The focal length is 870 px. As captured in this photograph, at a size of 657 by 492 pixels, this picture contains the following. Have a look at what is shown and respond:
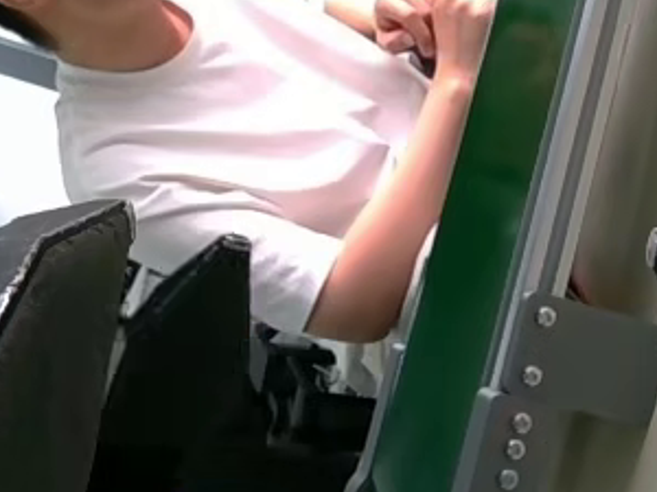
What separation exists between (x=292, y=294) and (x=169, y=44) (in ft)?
0.955

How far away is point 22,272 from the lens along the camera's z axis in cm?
7.3

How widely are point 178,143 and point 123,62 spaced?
0.322 ft

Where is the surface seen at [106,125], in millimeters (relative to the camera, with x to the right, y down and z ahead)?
(-224, -121, 871)

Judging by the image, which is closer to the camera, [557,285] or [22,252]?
[22,252]

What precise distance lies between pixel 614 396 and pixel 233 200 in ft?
1.842

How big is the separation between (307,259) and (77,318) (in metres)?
0.724

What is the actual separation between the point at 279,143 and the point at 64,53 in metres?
0.233

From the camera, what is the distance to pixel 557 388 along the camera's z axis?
0.322 metres

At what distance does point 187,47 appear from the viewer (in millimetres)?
885

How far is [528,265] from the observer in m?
0.317

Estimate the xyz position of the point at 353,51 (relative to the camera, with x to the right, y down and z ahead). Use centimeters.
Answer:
(2.8, -20.9, 92.2)

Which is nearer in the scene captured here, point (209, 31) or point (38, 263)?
point (38, 263)

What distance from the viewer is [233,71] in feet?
2.925

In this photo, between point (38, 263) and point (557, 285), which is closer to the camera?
point (38, 263)

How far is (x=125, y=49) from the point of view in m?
0.854

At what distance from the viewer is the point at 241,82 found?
892 mm

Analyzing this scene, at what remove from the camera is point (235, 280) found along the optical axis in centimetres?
17.5

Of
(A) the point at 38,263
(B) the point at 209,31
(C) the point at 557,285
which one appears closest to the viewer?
(A) the point at 38,263

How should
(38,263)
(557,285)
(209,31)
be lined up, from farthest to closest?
(209,31) → (557,285) → (38,263)

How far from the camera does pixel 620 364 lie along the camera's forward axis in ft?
1.093

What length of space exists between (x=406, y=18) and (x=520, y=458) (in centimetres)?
57.5

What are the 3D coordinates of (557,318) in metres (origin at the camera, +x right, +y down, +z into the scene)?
(0.084, 0.027, 0.321)
